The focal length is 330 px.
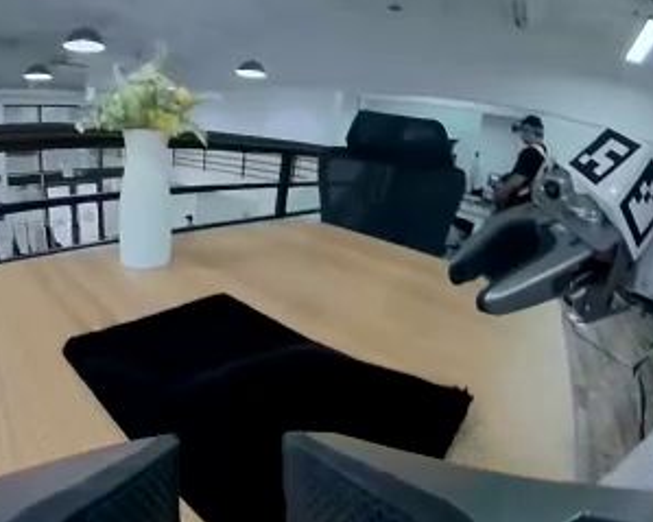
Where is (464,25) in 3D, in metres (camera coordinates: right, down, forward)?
(2.171, -3.377, 4.341)

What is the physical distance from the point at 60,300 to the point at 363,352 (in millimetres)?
413

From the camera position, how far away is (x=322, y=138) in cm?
595.0

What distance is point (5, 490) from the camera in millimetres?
42

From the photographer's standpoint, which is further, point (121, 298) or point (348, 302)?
point (348, 302)

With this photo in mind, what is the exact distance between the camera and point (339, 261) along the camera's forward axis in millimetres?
736

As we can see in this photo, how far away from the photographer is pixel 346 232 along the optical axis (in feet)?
3.312

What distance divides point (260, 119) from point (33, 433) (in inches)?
258.66

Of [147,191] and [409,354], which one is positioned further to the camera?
[147,191]

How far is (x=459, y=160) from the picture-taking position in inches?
224.15

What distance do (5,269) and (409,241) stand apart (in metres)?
1.134

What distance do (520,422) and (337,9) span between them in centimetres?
579.5

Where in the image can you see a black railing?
(252, 156)

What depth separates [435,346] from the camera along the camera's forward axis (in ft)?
1.490

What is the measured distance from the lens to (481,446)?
289mm

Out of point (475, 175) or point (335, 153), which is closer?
point (335, 153)

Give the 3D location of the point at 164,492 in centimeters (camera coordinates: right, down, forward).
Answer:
(-4.8, 7.6, 8.3)

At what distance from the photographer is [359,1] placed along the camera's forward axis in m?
4.211
